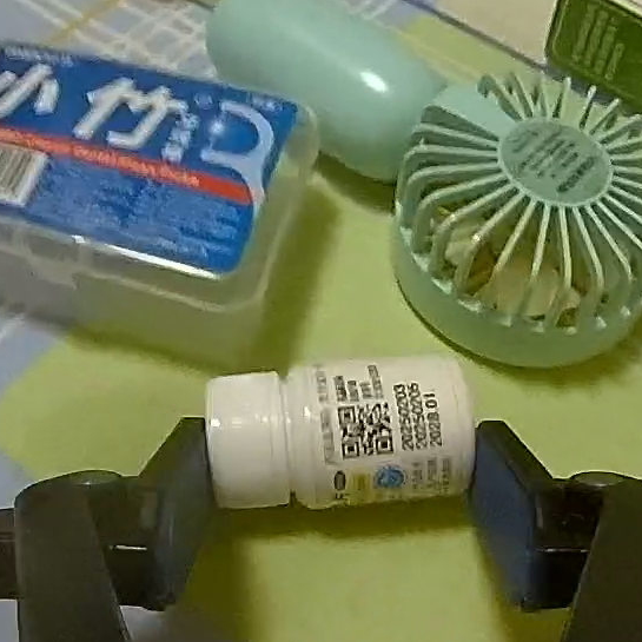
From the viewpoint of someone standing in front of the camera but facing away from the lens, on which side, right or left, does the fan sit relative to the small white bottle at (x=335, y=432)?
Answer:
right
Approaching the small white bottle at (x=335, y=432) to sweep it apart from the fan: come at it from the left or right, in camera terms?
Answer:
right
